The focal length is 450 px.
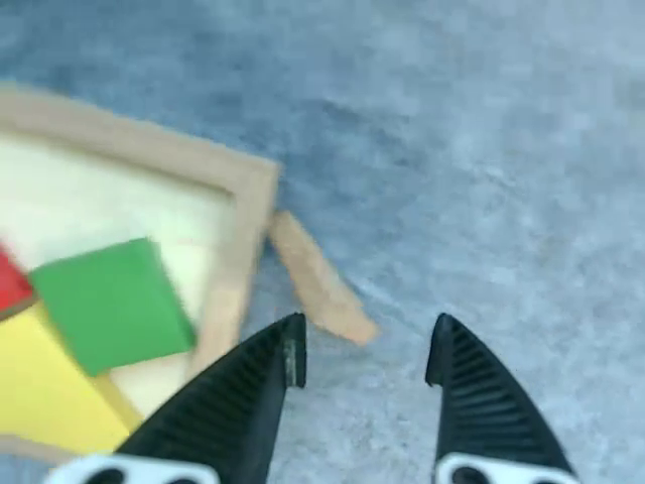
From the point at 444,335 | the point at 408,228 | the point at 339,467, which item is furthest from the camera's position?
the point at 339,467

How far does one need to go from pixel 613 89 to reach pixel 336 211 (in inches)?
3.14

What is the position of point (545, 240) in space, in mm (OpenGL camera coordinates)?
(61, 1, -132)

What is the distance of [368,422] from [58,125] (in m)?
0.128

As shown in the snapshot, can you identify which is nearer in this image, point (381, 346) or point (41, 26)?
point (41, 26)

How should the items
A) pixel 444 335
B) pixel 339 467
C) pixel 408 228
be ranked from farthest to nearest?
pixel 339 467, pixel 408 228, pixel 444 335

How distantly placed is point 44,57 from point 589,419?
197mm

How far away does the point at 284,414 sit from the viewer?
0.505 ft

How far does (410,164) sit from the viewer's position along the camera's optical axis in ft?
0.413

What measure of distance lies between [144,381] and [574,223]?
13.9 centimetres

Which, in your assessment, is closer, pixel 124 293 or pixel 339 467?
pixel 124 293

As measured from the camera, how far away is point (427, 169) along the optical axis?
0.126 metres

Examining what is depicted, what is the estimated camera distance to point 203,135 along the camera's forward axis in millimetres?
125

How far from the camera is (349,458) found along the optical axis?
0.160 meters

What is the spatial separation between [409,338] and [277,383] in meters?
0.053

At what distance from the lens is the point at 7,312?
5.24 inches

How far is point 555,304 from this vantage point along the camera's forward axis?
13.9 centimetres

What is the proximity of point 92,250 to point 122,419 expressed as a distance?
0.055 metres

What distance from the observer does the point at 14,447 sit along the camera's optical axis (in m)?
0.150

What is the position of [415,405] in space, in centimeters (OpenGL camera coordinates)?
(2.7, -5.5, -15.2)

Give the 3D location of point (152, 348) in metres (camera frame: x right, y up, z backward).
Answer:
(-0.054, -0.031, -0.135)

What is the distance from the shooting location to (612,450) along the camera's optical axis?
6.16 inches
